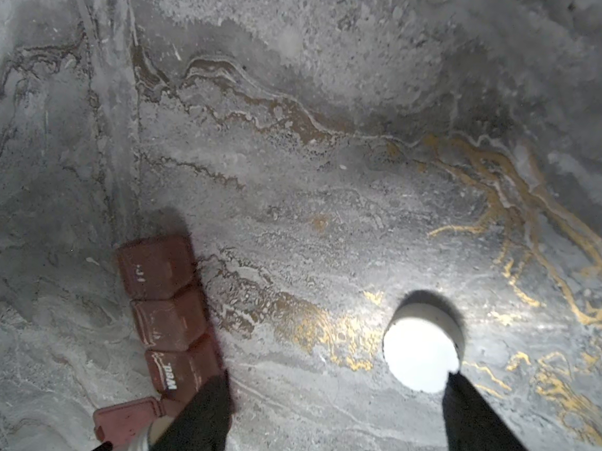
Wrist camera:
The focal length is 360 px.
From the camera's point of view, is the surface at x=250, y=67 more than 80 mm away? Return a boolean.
True
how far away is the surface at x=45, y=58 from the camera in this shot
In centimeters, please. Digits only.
23.6
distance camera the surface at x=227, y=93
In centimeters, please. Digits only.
17.0
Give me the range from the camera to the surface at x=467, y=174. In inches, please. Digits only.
4.9
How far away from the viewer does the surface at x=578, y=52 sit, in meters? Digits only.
0.097
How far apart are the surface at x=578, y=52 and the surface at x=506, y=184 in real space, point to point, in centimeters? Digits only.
4.4
